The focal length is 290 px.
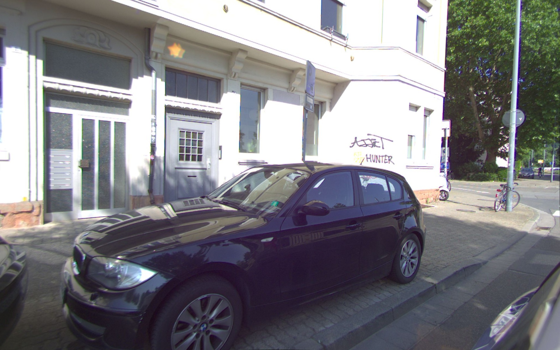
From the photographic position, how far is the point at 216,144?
7.72 meters

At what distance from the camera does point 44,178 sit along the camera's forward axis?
543 cm

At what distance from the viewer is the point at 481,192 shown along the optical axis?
1767 cm

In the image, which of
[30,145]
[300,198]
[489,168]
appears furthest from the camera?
[489,168]

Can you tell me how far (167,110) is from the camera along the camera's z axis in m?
6.84

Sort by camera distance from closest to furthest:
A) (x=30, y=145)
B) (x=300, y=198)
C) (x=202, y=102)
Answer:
(x=300, y=198) < (x=30, y=145) < (x=202, y=102)

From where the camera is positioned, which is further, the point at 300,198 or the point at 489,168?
the point at 489,168

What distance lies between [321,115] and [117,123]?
6456 millimetres

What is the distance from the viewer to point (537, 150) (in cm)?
2858

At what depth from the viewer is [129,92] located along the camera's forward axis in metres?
6.23

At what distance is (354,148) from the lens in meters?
9.63

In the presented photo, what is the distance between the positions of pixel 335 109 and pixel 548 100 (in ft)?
86.1

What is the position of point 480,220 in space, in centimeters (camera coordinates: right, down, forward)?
(568, 131, 806)

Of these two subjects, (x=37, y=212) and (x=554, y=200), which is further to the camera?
(x=554, y=200)

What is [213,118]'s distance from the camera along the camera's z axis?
7632 millimetres

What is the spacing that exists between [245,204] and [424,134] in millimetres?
9076

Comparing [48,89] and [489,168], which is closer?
[48,89]

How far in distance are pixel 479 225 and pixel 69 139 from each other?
9.77 meters

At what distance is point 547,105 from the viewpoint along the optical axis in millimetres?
25426

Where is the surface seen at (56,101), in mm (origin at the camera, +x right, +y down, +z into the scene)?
(-4250, -1313, 5592)

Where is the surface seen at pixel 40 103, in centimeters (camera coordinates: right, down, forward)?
(-430, -120, 528)

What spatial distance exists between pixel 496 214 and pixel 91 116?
1119 centimetres

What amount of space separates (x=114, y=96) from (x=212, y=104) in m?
2.24
